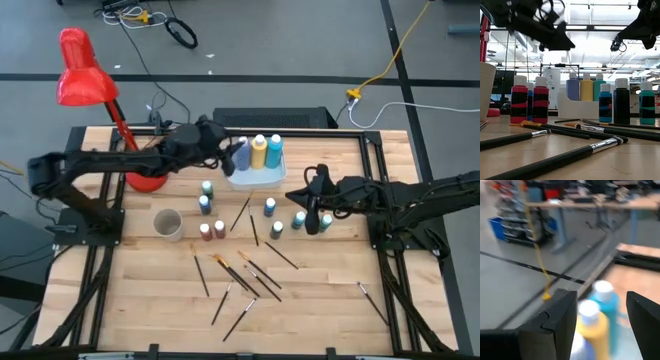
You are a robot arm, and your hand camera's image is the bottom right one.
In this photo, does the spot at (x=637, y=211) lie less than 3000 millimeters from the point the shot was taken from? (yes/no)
Yes
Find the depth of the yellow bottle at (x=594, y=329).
20.8 centimeters.
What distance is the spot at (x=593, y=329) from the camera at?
The depth is 20.8 centimeters.
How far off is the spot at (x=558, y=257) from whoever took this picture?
Its depth is about 258.9 centimeters.
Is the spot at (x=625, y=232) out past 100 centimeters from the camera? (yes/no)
Yes
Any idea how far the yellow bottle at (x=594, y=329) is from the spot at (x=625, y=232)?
It's about 320.0 centimeters.
